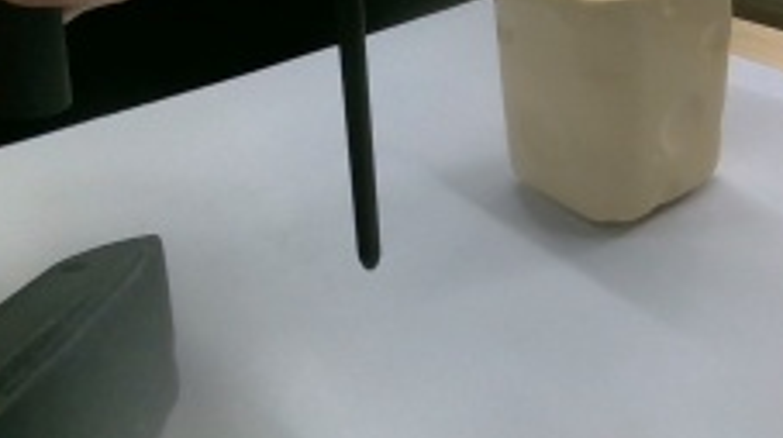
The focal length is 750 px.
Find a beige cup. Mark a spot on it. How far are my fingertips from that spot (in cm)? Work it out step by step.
Where the fingertips would meet: pixel (520, 256), depth ~ 11.2 cm
Beige cup: pixel (612, 8), depth ~ 28.1 cm
Ahead = object depth - fingertip depth = 28.1 - 11.2 = 16.9 cm
Right of the fingertips ~ 4.8 cm
Down from the fingertips ~ -8.3 cm
Straight-line distance = sqrt(ahead**2 + right**2 + down**2) = sqrt(16.9**2 + 4.8**2 + (-8.3)**2) = 19.4 cm
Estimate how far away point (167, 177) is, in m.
0.441
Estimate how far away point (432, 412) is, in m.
0.264
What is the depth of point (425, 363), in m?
0.286
